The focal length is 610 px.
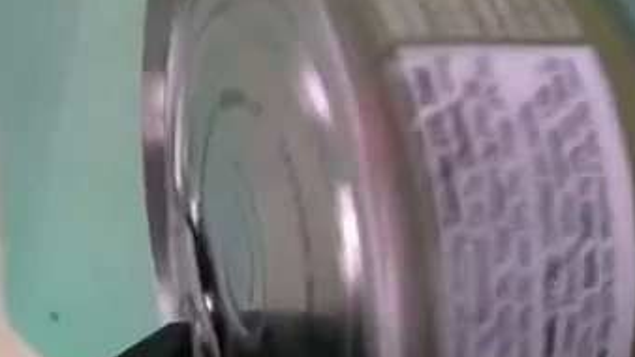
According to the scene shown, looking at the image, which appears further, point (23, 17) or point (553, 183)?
point (23, 17)

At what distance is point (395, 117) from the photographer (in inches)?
2.31

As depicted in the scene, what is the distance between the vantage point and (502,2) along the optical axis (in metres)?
0.068

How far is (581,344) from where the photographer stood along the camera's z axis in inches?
2.43

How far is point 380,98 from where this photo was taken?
0.059 metres

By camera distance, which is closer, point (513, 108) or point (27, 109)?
point (513, 108)

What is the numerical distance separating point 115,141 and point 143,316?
0.165ft

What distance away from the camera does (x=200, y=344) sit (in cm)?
9.8

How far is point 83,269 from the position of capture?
16.6cm

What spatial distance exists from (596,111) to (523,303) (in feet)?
0.070

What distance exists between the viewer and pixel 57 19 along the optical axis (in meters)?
0.143

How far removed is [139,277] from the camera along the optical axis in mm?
161

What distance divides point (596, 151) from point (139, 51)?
10.6 centimetres

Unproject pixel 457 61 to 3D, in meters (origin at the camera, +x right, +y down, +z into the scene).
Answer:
(0.014, -0.011, 0.062)

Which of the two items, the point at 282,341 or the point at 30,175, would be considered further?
the point at 30,175

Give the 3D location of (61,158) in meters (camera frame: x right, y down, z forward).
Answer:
(-0.067, -0.005, 0.156)

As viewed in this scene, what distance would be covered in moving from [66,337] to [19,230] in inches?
1.41

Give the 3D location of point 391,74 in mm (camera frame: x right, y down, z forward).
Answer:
(7, -10, 60)

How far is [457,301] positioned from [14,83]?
136 mm

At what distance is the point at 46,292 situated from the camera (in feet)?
0.569
